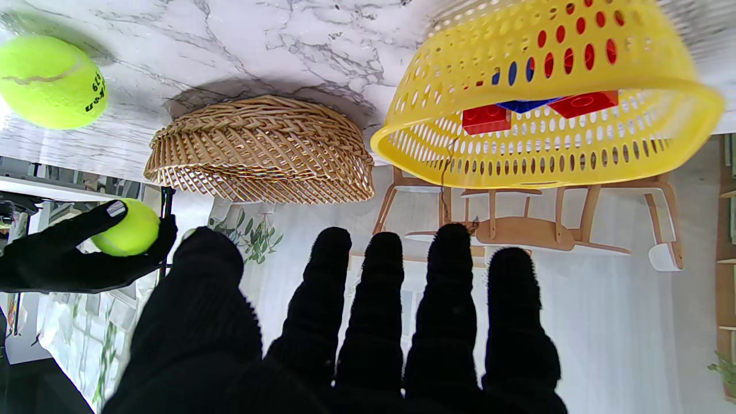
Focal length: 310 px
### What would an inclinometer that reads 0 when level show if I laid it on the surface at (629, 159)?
78°.

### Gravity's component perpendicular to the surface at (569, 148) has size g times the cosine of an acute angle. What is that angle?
74°.

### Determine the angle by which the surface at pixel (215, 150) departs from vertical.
9°.

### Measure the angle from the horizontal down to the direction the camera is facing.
8°.

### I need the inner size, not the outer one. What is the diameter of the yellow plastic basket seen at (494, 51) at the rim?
0.17 metres.

